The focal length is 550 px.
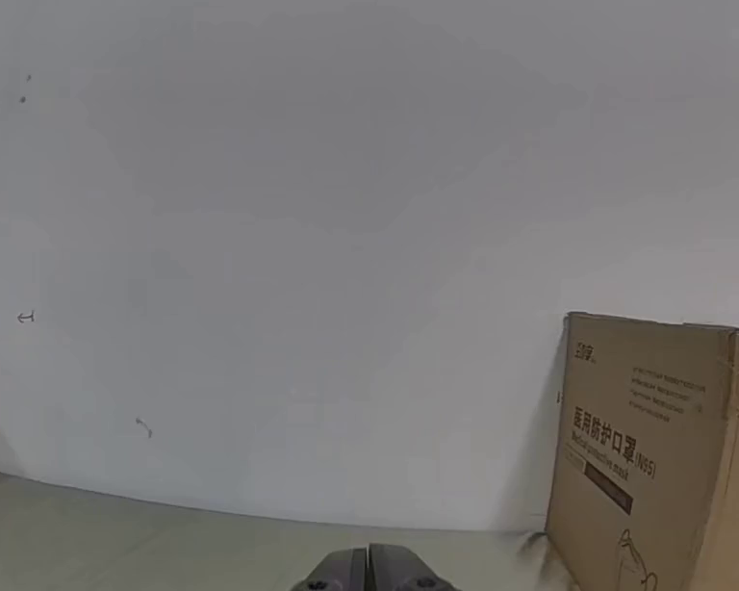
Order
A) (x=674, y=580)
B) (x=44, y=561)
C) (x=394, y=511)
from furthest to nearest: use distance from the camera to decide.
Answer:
(x=394, y=511)
(x=44, y=561)
(x=674, y=580)

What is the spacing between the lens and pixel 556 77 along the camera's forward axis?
1136 mm

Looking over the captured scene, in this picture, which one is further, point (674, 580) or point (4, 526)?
point (4, 526)

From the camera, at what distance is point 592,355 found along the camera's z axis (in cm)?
98.4

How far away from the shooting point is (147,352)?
1.152 meters

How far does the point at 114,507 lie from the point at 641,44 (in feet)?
5.319

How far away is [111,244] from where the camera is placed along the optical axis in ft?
3.793

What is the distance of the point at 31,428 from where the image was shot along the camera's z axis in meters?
1.154

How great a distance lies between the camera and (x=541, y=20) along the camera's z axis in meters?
1.137

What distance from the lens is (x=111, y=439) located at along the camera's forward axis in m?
1.150

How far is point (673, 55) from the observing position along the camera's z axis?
1.127m

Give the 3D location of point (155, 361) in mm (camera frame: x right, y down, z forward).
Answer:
(-476, 144, 1152)

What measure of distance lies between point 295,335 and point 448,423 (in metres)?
0.378

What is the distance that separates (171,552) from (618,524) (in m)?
0.783

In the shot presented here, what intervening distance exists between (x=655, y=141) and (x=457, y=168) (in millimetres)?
484

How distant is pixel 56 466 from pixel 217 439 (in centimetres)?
44.1

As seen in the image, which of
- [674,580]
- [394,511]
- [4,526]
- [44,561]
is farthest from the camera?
[394,511]

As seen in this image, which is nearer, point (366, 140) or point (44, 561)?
point (44, 561)

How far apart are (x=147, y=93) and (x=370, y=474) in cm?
100.1

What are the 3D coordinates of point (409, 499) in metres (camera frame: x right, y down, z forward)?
(0.087, 0.444, 1.138)

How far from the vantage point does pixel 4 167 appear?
1.161 m

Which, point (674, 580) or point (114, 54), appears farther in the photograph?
point (114, 54)

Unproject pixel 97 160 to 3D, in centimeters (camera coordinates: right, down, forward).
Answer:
(-63.4, -31.9, 115.8)
